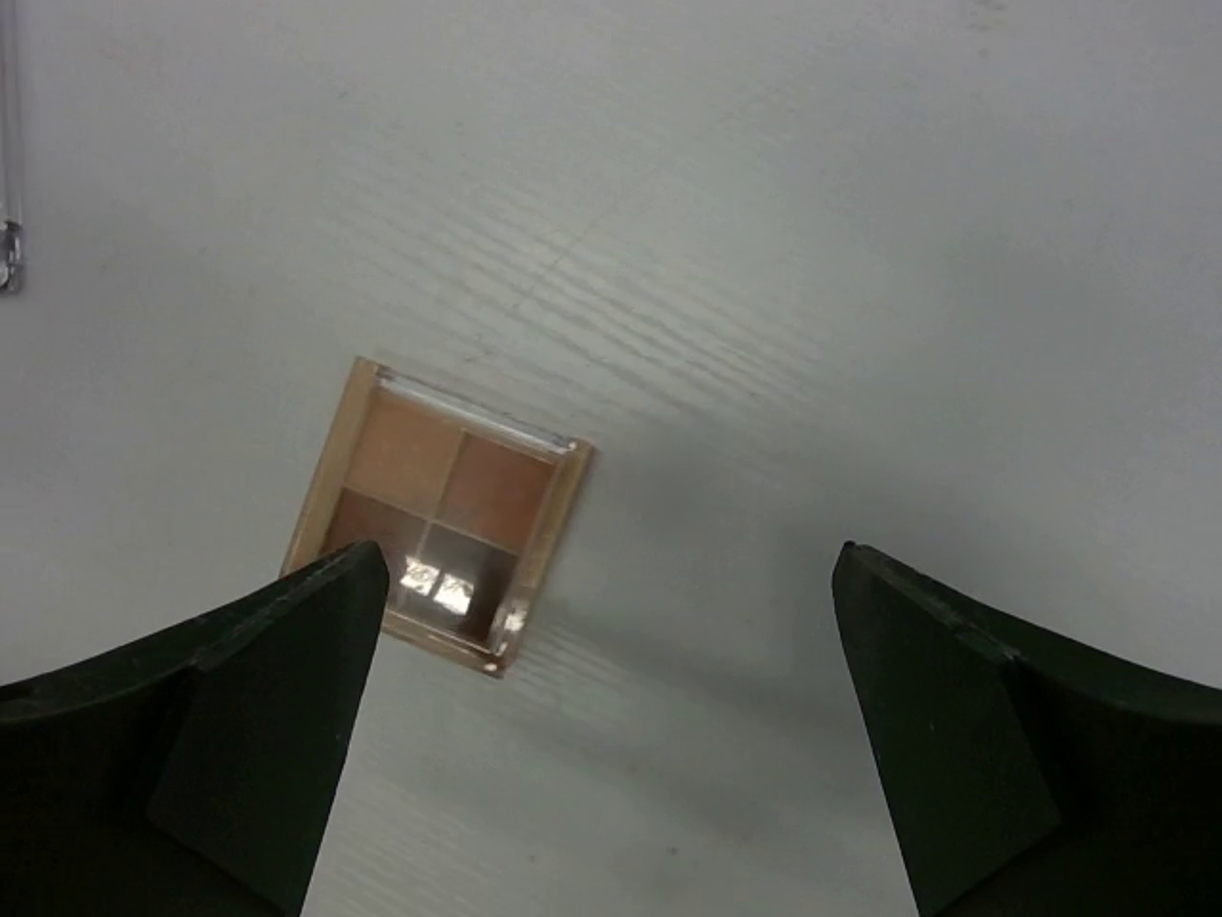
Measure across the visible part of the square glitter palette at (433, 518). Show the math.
Actual span ≈ 6.7 cm
Edge pixels: (316, 474), (547, 562)
Apparent span = sqrt((547 - 316)^2 + (562 - 474)^2) = 247 px
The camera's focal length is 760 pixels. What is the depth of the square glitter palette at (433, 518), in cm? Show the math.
Distance = focal length * actual span / apparent span = 760 * 6.7 / 247 = 20.6 cm
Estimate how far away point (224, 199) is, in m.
0.21
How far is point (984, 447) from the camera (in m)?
0.19
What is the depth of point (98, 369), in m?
0.21
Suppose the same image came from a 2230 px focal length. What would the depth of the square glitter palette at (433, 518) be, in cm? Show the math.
Distance = focal length * actual span / apparent span = 2230 * 6.7 / 247 = 60.5 cm
